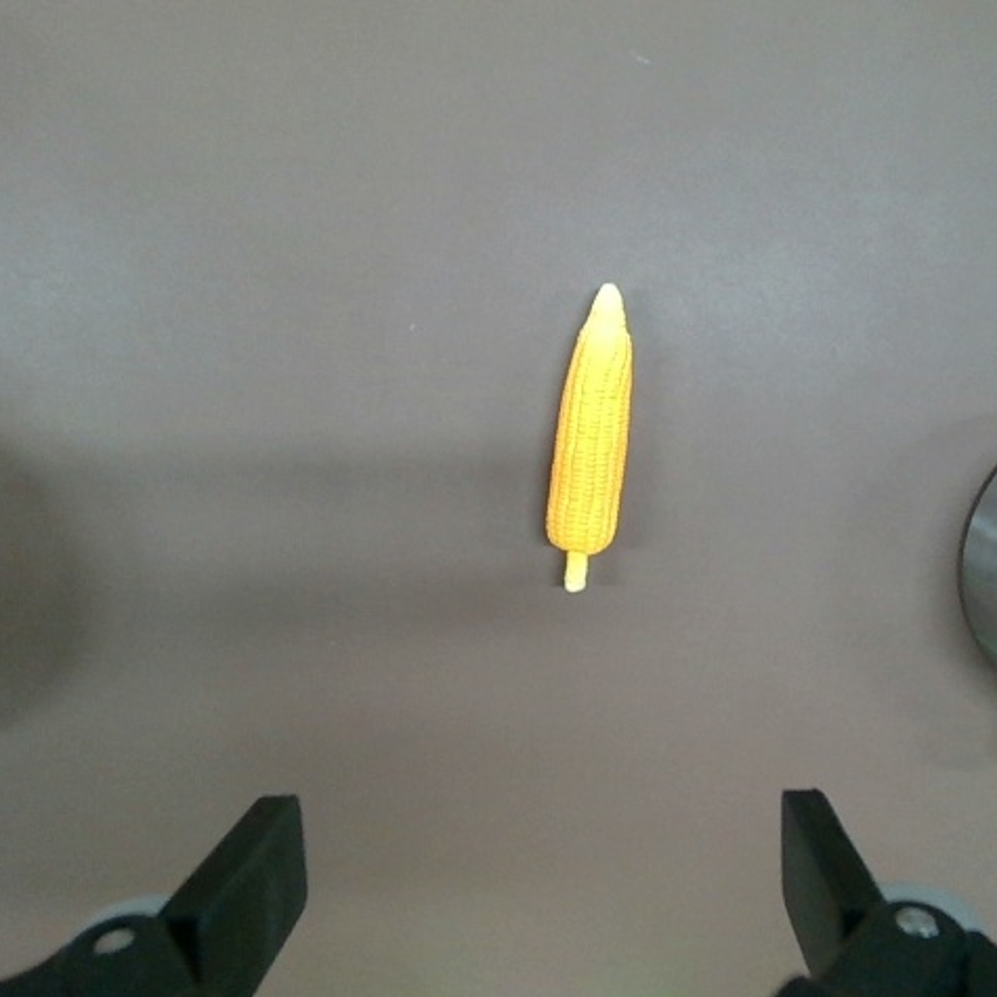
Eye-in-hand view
estimated depth of the corn ... 0.55 meters
the corn len ... 0.21 meters
width across the corn ... 0.05 meters
